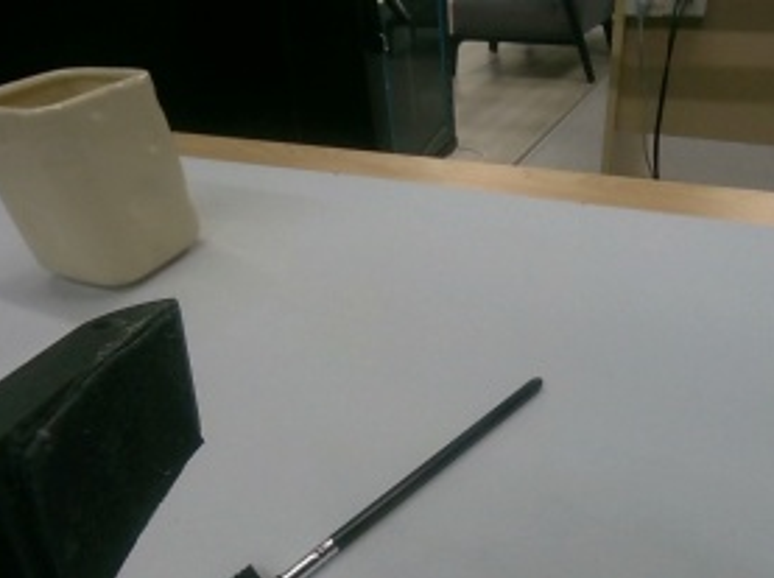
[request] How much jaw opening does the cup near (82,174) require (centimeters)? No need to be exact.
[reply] roughly 10 centimeters
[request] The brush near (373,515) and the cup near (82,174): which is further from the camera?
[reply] the cup
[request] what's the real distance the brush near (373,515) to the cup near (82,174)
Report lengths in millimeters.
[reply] roughly 246 millimeters
